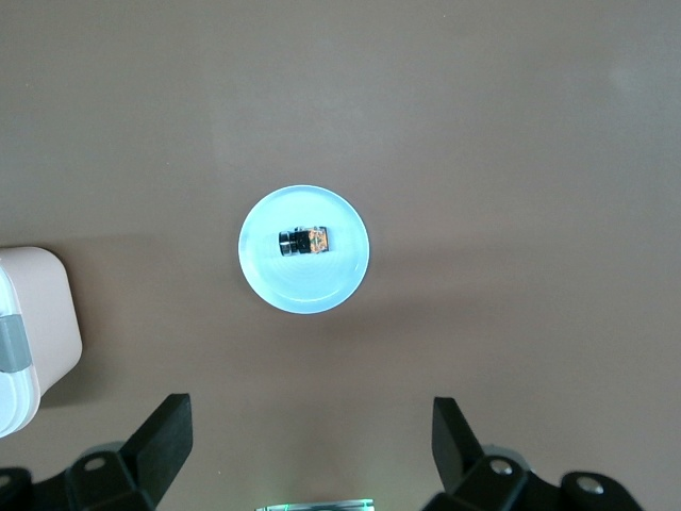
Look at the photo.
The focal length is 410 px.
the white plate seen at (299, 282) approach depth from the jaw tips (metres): 0.446
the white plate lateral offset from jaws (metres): left by 0.049
